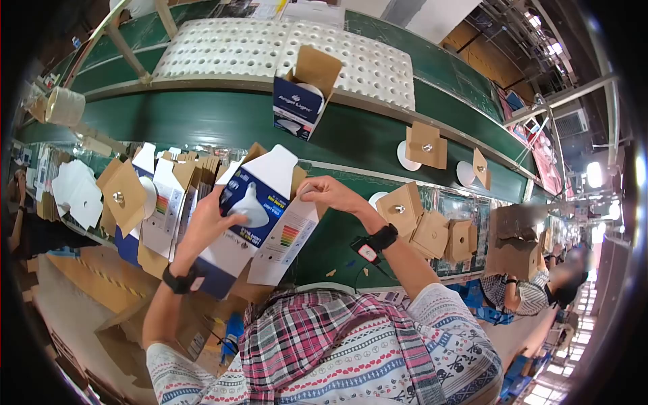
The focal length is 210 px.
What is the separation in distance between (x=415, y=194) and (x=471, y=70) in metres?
1.118

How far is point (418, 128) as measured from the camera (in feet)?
2.044

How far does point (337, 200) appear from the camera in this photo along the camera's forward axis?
15.76 inches

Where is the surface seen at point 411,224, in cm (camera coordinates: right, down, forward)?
(28.4, 9.6, 60.4)

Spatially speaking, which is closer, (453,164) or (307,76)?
(307,76)

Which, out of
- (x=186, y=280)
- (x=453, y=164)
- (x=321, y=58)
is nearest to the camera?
(x=186, y=280)

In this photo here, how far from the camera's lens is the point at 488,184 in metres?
0.689

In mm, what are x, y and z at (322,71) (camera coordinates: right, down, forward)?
(4, -316, 469)

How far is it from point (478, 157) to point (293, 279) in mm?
863

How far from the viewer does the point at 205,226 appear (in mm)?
301

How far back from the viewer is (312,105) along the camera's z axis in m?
0.441

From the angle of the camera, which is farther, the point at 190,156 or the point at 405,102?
the point at 405,102

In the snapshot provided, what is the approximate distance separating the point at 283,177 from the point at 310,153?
290 mm

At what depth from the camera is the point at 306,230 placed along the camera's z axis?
1.550ft

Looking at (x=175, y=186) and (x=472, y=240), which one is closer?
(x=175, y=186)

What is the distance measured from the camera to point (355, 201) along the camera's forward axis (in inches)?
15.61

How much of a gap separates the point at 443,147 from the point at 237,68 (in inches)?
30.43

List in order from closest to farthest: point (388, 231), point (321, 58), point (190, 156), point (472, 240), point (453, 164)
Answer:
point (388, 231) < point (321, 58) < point (190, 156) < point (472, 240) < point (453, 164)

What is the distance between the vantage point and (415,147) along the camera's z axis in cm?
62.2

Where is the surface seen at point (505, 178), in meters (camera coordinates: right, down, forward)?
(1.086, -0.095, 0.855)

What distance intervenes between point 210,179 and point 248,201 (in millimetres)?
278

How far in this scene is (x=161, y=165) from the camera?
1.433ft

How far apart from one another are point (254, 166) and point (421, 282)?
1.280 ft
